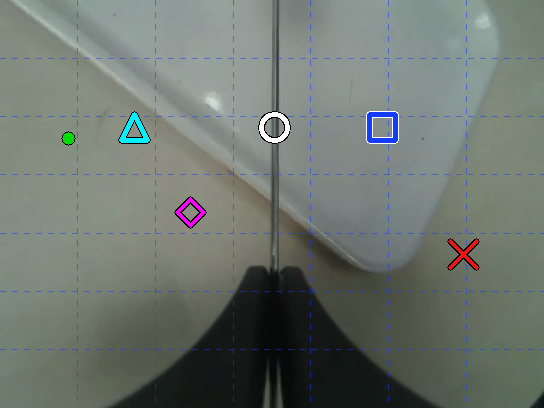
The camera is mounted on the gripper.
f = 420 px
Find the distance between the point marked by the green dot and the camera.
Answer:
0.152 meters
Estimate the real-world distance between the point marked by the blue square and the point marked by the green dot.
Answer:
0.150 meters
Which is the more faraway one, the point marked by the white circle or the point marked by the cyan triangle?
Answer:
The point marked by the white circle
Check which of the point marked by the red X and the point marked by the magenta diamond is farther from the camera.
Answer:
The point marked by the red X
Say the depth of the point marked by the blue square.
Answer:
0.221 meters
